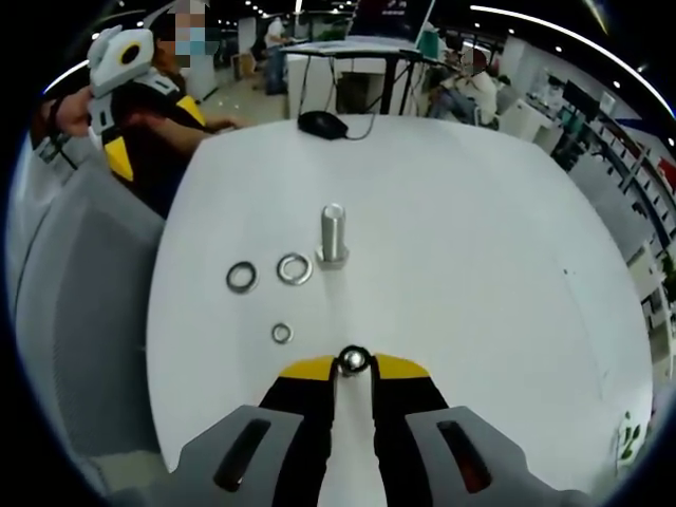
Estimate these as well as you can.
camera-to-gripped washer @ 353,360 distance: 12 cm
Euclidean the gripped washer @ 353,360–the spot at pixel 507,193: 40 cm
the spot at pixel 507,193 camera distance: 33 cm
